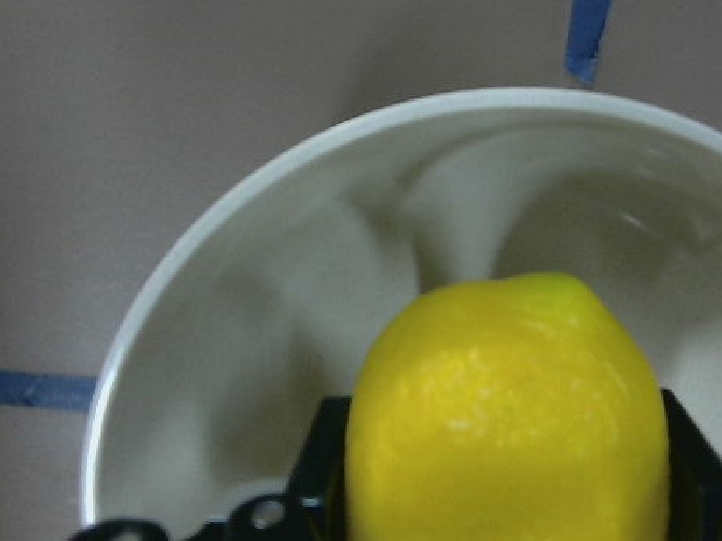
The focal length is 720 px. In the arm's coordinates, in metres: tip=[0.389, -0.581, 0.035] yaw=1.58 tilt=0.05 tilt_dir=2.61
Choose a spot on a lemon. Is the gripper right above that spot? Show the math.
Lemon: pixel (508, 420)
Spot straight below the gripper: (493, 428)
Gap right in the picture ≈ -0.001 m
Gap up in the picture ≈ 0.018 m
Picture right, in the arm's axes = (cos(yaw), sin(yaw)) = (cos(1.58), sin(1.58)) = (-0.009, 1.000)
Picture up, in the arm's axes = (-sin(yaw), cos(yaw)) = (-1.000, -0.009)
Move = gap right × picture right + gap up × picture up = -0.001 × (-0.009, 1.000) + 0.018 × (-1.000, -0.009) = (-0.018, -0.001) m
Target = tip + move = (0.389, -0.581) + (-0.018, -0.001) = (0.371, -0.582) m
Length of the move = √((-0.018)² + (-0.001)²) = 0.018 m
Lined up (within 0.02 m)? 0.018 < 0.02, so yes
